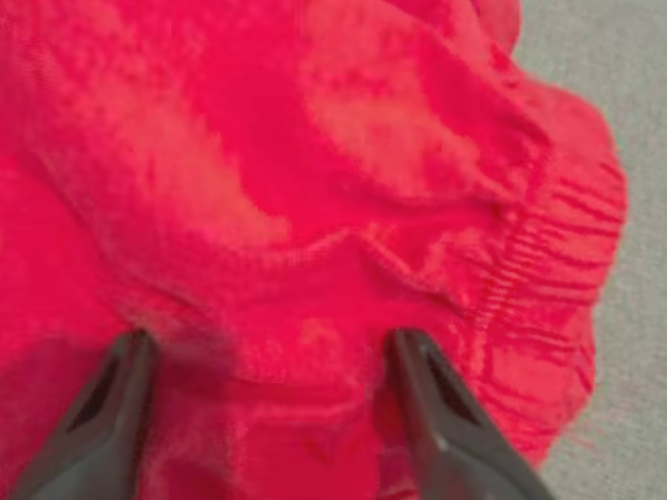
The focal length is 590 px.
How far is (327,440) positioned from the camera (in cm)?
10.0

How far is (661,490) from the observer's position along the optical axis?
0.182 m

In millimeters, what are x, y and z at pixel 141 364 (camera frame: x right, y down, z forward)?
(-31, 18, 94)

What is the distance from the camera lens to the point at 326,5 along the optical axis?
0.105m

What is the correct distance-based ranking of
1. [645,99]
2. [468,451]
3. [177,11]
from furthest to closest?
[645,99] > [177,11] > [468,451]

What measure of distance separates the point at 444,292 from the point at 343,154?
0.032 metres

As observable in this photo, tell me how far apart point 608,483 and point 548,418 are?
3.08 inches

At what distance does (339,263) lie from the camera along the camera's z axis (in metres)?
0.103

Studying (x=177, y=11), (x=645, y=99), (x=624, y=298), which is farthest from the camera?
(x=645, y=99)

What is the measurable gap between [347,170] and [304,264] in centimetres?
1.8

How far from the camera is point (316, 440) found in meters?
0.100

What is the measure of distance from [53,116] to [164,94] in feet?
0.059

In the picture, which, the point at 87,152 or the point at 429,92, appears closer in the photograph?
the point at 87,152

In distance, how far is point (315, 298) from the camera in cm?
10.2

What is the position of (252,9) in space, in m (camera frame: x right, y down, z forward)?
(-0.014, -0.041, 0.102)

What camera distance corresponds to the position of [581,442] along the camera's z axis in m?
0.180

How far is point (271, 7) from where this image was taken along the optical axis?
4.02 inches

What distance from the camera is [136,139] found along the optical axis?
94 mm

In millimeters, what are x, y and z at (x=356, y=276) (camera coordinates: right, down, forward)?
(4, 5, 105)

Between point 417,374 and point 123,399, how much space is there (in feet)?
0.146

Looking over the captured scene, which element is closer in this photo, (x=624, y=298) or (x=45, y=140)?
(x=45, y=140)

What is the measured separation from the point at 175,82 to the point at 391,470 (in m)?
0.076

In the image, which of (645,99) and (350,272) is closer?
(350,272)
